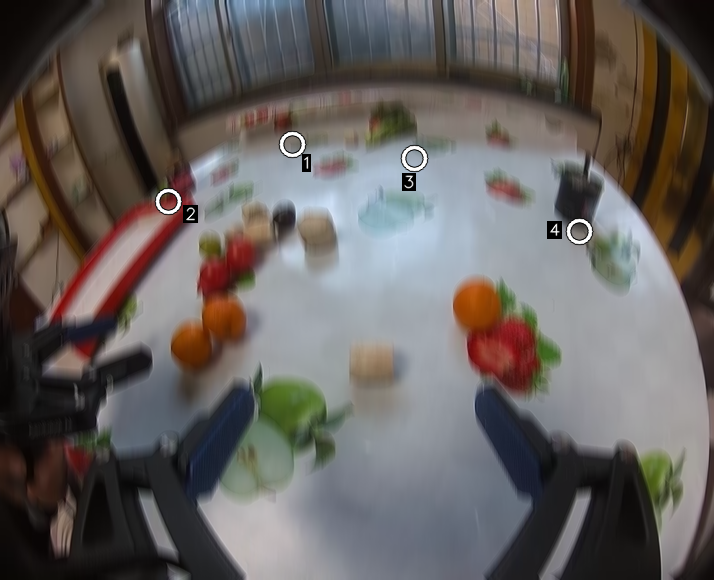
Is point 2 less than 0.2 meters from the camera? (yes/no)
No
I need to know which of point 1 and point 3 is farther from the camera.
Point 1
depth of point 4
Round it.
0.25 meters
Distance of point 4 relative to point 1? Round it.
0.59 meters
